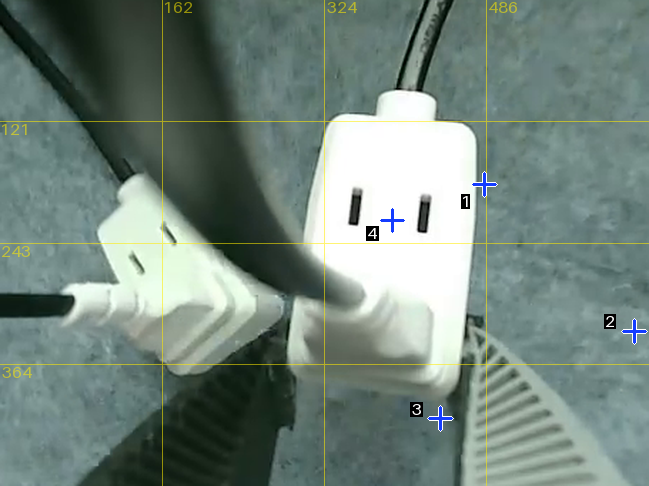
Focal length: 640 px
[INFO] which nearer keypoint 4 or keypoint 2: Keypoint 4
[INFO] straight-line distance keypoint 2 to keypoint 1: 0.047 meters
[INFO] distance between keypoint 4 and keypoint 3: 0.066 meters
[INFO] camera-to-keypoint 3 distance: 0.152 meters
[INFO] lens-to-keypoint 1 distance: 0.157 meters
